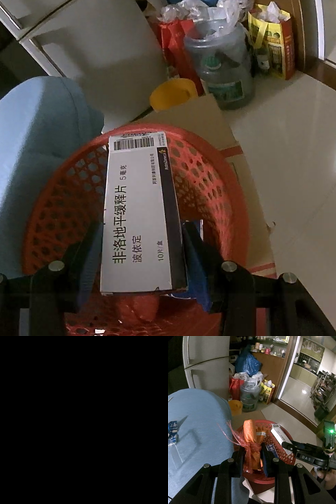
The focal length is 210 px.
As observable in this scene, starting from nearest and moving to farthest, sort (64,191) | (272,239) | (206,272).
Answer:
(206,272), (64,191), (272,239)

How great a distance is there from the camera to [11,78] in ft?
3.358

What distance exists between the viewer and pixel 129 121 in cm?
110.6

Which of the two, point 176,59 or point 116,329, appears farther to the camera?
point 176,59

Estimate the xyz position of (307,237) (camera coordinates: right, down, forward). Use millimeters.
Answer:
(455, 217, 548)

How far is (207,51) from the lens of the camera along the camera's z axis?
713 millimetres

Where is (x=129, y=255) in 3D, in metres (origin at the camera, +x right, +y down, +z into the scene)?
(-0.018, 0.044, 0.097)

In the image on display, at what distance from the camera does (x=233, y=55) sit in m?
0.717

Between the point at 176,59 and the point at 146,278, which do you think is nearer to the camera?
the point at 146,278

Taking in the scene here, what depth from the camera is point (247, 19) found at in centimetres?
77.3

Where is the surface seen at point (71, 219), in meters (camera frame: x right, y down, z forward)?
(-0.119, 0.065, 0.241)

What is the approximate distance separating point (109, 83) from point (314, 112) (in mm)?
954

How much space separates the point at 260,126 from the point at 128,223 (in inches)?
33.59

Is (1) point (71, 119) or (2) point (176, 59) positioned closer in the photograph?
(1) point (71, 119)

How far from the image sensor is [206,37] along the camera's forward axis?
71.6 centimetres

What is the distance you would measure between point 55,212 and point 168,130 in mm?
166

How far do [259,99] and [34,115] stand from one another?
3.059 feet

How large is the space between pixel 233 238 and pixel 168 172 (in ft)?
0.214

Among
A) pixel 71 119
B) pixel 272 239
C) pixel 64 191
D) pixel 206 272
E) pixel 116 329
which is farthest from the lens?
pixel 272 239

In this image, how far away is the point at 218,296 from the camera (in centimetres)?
6.5

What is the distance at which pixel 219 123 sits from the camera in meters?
0.361

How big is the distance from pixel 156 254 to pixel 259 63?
1.091 metres

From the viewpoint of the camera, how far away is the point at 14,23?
500 mm
